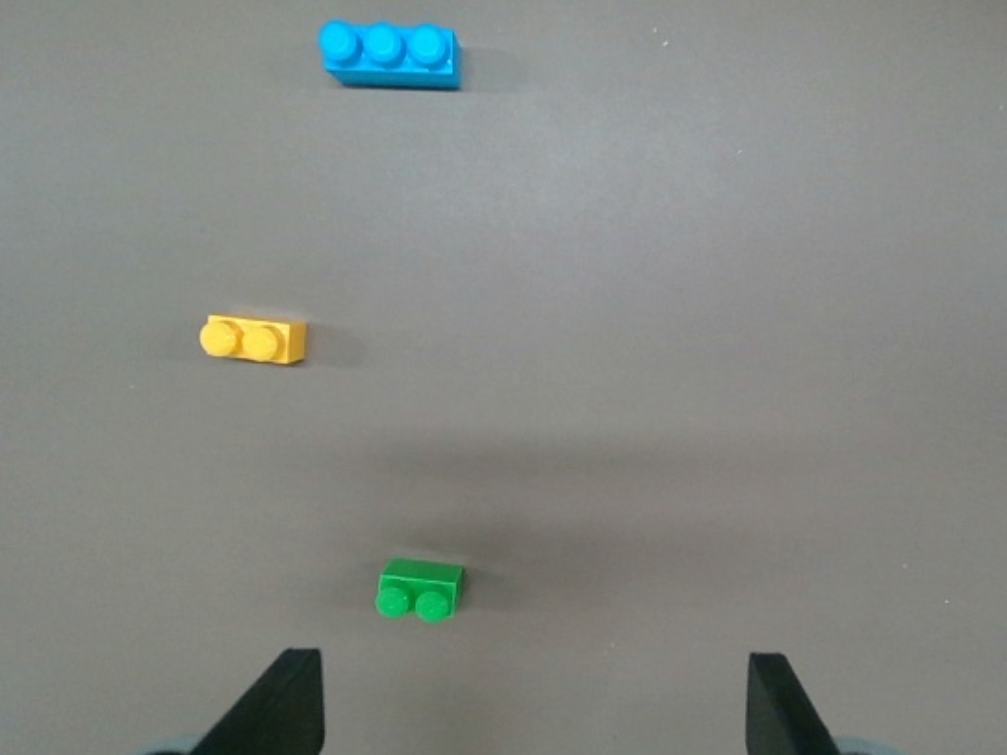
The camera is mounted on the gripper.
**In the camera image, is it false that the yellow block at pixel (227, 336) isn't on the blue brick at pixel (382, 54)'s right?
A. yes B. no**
B

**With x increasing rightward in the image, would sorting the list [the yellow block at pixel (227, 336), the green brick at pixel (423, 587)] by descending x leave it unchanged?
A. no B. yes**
A

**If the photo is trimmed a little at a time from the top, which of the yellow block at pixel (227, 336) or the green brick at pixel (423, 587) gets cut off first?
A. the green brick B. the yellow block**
B

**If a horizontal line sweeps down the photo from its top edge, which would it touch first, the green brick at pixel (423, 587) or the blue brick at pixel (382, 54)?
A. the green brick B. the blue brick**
B

